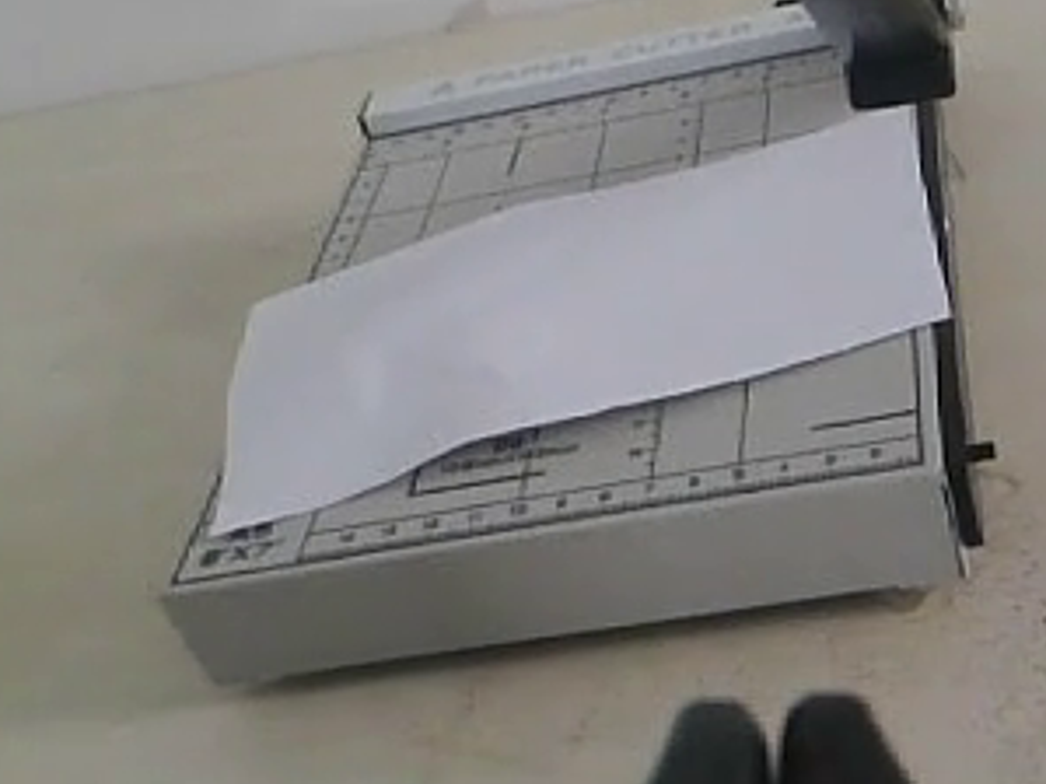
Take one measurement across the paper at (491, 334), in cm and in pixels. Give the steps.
Real span ~ 18.3 cm
Edge pixels: (228, 414), (924, 205)
Span in pixels = sqrt((924 - 228)**2 + (414 - 205)**2) = 727 px
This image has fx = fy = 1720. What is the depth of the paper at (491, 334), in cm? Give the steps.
Depth = focal length * real span / span in pixels = 1720 * 18.3 / 727 = 43.3 cm
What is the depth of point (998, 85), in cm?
55.6
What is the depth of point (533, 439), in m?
0.398
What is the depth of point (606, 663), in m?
0.389
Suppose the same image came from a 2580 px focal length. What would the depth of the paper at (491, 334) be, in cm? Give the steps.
Depth = focal length * real span / span in pixels = 2580 * 18.3 / 727 = 64.9 cm
